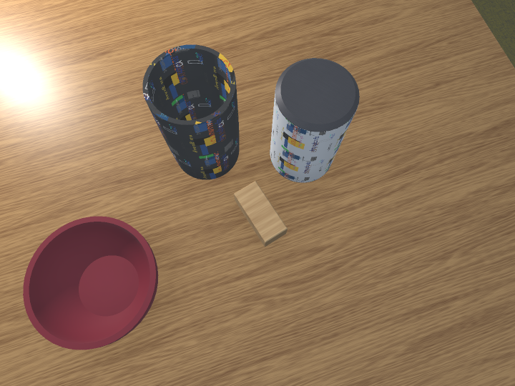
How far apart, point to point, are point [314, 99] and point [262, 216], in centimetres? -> 13 cm
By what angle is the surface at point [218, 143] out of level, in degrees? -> 90 deg
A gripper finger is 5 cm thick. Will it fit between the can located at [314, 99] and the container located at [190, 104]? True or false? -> false
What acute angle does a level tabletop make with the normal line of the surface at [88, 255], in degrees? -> 44 deg
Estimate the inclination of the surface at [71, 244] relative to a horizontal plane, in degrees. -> 68 deg
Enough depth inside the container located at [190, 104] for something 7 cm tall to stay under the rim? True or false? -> true
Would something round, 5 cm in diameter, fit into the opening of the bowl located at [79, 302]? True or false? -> true
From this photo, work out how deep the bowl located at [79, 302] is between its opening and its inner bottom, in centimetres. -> 5 cm
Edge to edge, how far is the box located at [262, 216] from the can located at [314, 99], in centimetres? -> 3 cm
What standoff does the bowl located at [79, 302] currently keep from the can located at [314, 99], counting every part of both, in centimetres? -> 14 cm
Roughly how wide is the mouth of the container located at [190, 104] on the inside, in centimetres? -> 6 cm
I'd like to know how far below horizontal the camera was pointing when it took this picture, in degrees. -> 71 deg
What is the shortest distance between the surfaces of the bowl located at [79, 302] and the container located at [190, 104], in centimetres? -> 8 cm
